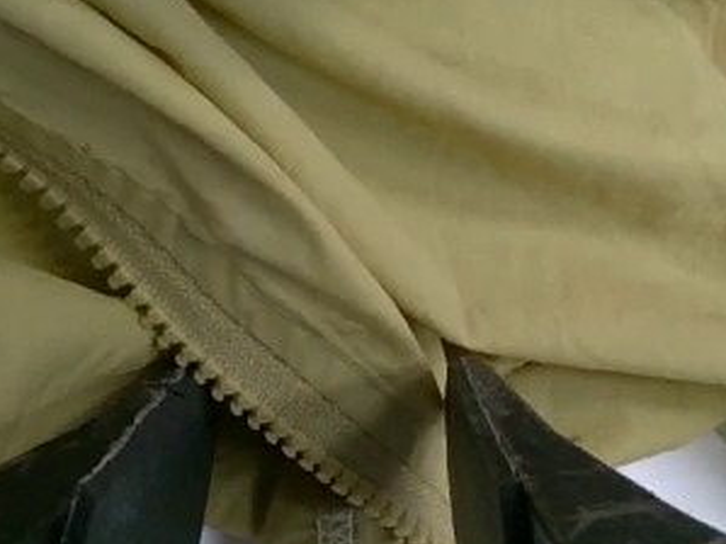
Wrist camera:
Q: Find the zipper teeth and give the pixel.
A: 40,188
